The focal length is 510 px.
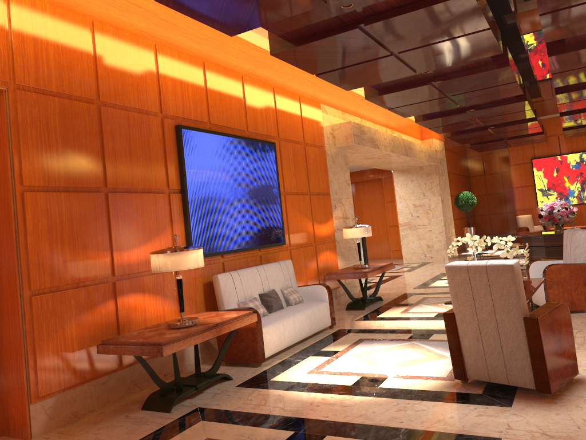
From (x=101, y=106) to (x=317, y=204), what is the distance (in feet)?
14.1

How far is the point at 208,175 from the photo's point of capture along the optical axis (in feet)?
19.0

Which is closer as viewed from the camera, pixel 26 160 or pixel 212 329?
pixel 26 160

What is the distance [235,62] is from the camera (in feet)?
22.0

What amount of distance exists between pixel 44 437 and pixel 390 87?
642 cm

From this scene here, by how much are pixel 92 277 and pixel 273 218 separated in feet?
9.74

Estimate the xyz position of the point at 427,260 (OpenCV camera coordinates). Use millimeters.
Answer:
(3866, 1747, 14608)

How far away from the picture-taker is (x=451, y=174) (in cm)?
1758

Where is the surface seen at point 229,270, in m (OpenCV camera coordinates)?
(-0.75, 0.83, 6.00)

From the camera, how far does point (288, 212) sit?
7392 mm

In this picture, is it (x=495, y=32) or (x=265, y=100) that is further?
(x=265, y=100)

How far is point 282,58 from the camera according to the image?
5792mm

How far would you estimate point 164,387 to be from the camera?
4293 millimetres

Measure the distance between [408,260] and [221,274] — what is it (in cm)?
1031

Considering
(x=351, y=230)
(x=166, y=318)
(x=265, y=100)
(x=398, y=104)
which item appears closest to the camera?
(x=166, y=318)

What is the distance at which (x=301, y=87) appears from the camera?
8.32m

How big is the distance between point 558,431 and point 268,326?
2.94 meters

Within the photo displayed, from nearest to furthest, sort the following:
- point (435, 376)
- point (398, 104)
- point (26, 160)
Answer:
point (26, 160)
point (435, 376)
point (398, 104)

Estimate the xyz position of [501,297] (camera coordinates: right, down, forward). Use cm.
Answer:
(148, 69, 360)

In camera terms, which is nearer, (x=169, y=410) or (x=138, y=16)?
(x=169, y=410)

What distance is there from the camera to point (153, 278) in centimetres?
494

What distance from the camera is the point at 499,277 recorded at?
358 centimetres

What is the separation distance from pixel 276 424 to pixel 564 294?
413 cm
